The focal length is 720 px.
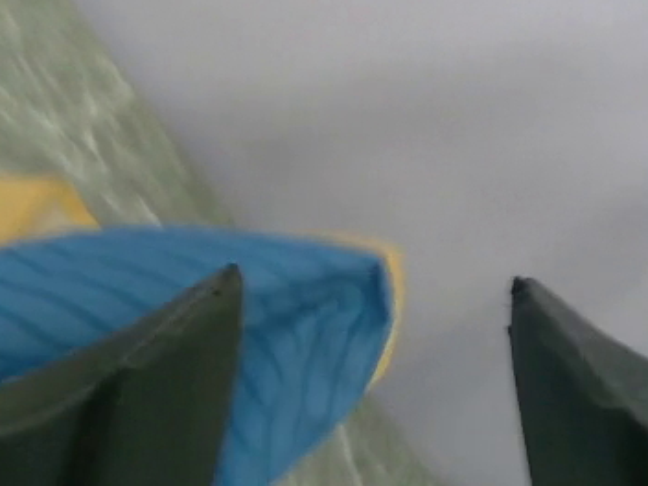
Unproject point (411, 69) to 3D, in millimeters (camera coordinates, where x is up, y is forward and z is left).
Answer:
(113, 460, -57)

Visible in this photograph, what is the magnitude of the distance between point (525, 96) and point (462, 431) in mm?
285

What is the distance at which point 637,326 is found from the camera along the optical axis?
475mm

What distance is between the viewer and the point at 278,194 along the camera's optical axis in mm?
550

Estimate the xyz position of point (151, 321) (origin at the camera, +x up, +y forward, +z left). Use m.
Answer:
(-0.012, 0.118, 0.027)

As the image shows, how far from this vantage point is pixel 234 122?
53.8 cm

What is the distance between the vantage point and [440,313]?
1.772 ft

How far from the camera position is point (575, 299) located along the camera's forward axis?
486mm

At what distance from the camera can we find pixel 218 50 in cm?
51.6

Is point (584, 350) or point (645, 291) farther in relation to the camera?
point (645, 291)

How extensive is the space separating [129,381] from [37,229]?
1.181 ft

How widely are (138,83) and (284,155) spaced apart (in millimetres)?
119

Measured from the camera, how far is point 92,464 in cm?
8.3

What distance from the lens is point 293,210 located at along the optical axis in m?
0.552

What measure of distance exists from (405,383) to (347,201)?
161 millimetres

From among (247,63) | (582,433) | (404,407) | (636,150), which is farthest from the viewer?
(404,407)

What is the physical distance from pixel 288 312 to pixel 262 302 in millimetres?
10

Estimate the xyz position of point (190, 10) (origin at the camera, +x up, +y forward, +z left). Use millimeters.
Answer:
(164, 511, 93)

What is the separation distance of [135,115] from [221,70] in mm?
68

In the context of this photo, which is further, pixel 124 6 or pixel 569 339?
pixel 124 6

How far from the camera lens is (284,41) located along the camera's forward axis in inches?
19.32

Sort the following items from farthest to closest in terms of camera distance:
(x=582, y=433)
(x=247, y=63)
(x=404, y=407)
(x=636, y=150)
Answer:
(x=404, y=407), (x=247, y=63), (x=636, y=150), (x=582, y=433)

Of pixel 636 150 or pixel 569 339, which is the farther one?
pixel 636 150
